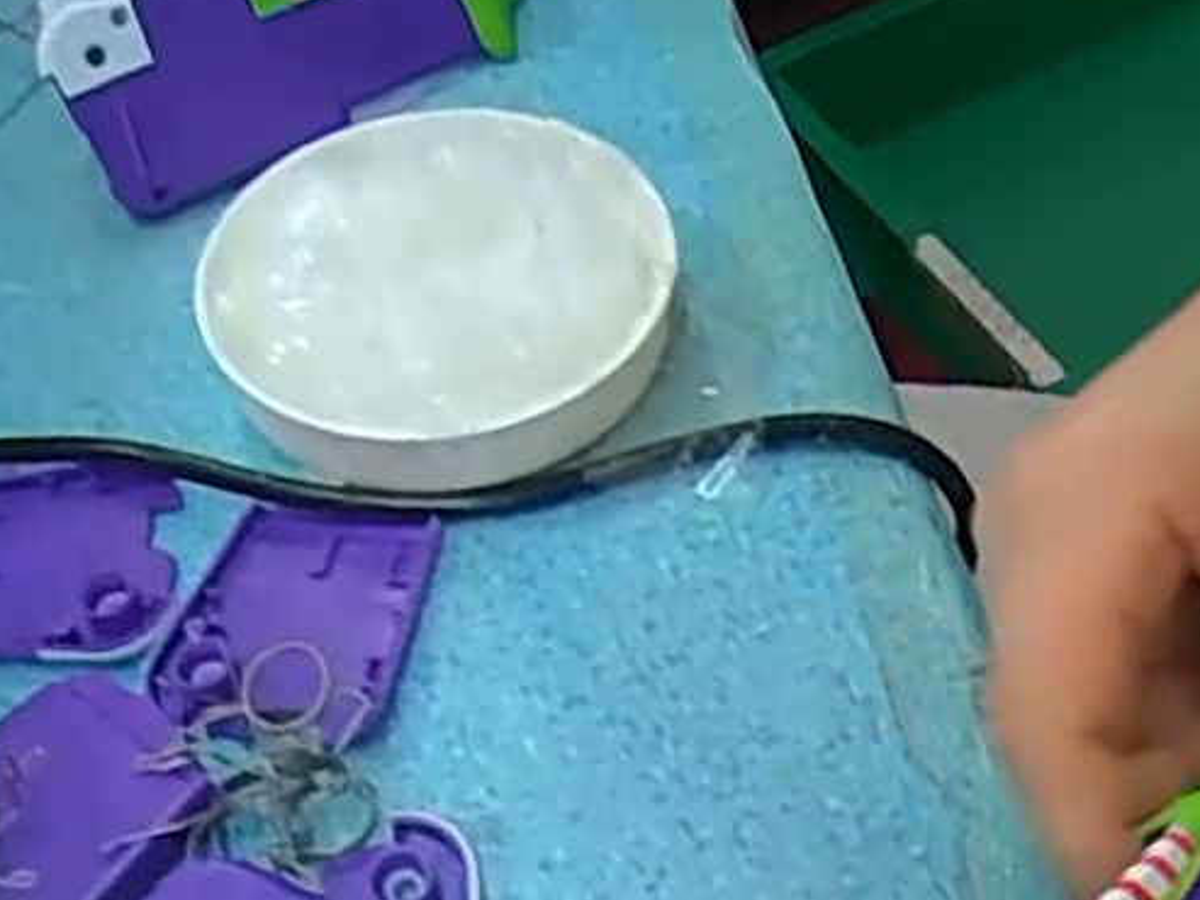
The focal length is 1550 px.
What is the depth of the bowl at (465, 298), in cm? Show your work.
Edges: (192, 298), (674, 298)
Actual size ~ 11.2 cm
Apparent size = 674 - 192 = 482 px
Distance = focal length * actual size / apparent size = 1550 * 11.2 / 482 = 36.0 cm
